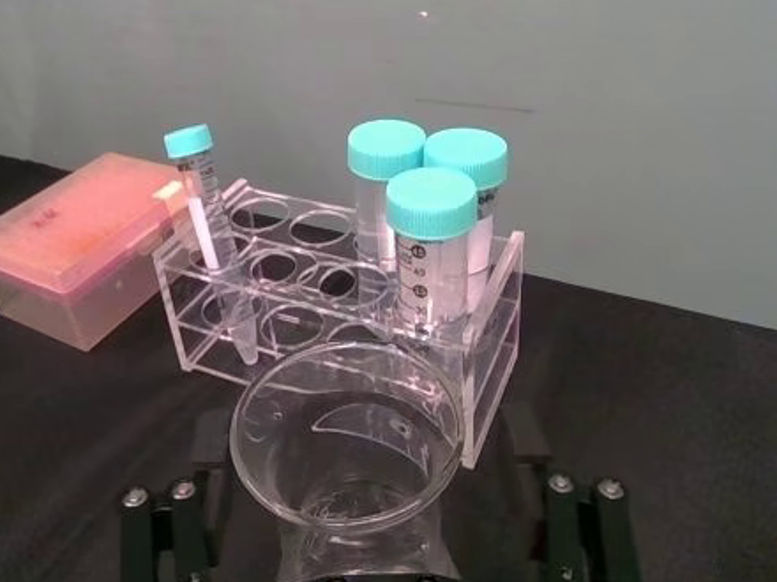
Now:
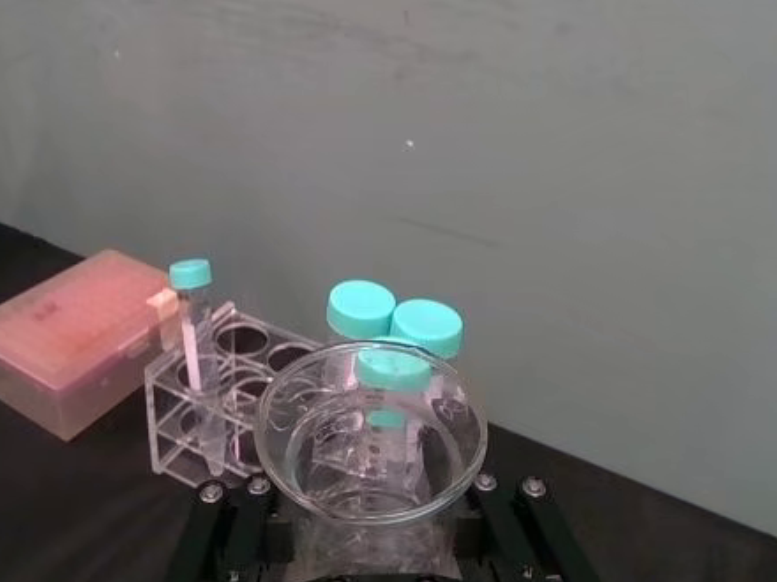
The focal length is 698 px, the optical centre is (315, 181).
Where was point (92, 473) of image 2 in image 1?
[117, 379]
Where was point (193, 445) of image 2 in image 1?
[221, 333]
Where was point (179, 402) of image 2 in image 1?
[199, 290]
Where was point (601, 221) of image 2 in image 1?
[644, 65]
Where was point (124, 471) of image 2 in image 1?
[151, 374]
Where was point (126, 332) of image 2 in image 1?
[134, 229]
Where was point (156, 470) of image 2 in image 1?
[185, 368]
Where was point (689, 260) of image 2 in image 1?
[748, 93]
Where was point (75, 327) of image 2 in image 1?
[77, 229]
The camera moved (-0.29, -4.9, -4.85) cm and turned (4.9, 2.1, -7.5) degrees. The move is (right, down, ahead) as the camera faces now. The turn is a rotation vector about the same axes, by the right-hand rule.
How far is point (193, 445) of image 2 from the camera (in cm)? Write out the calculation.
Same point in image 1: (221, 333)
Lens distortion: small
With the camera's turn undone = (221, 333) rotated by (-4.9, -2.1, 7.5) degrees = (169, 382)
Parallax in y = 382 - 445 = -63 px
Pixels from centre = 382 - 181 = 201 px
Depth = (focal length * move down - pixels from centre * move ahead) / parallax = (698 * (-4.9) - 201 * (-4.85)) / (-63) = (-3420.2 - (-974.85)) / (-63) = -2445.35 / (-63) = 38.8 cm
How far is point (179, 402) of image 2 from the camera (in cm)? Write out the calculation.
Same point in image 1: (199, 290)
Lens distortion: small
With the camera's turn undone = (199, 290) rotated by (-4.9, -2.1, 7.5) degrees = (153, 335)
Parallax in y = 335 - 402 = -67 px
Pixels from centre = 335 - 181 = 154 px
Depth = (focal length * move down - pixels from centre * move ahead) / parallax = (698 * (-4.9) - 154 * (-4.85)) / (-67) = (-3420.2 - (-746.9)) / (-67) = -2673.3 / (-67) = 39.9 cm
